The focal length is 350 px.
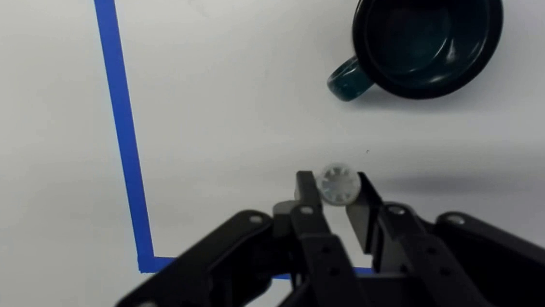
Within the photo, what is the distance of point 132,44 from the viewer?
0.380m

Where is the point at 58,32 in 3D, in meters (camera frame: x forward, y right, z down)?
(0.387, -0.237, -0.134)

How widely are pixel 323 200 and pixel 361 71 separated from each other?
0.166 m

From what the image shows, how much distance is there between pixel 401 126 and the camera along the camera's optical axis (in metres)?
0.366

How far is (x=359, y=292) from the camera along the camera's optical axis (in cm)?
7.9

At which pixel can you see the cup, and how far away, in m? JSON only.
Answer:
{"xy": [417, 39], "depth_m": 0.333}

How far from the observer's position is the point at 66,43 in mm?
390

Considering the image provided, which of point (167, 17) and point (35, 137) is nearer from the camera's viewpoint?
point (167, 17)

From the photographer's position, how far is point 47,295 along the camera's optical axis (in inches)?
19.90

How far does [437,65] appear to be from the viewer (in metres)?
0.323

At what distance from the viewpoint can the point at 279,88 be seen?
1.216ft

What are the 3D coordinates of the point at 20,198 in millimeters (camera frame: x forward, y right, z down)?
(462, -334, 59)

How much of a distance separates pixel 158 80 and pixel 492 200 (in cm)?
37.8

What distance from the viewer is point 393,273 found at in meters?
0.105

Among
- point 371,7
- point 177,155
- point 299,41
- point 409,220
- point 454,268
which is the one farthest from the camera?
point 177,155

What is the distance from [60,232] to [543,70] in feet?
1.909

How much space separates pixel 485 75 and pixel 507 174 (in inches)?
4.14
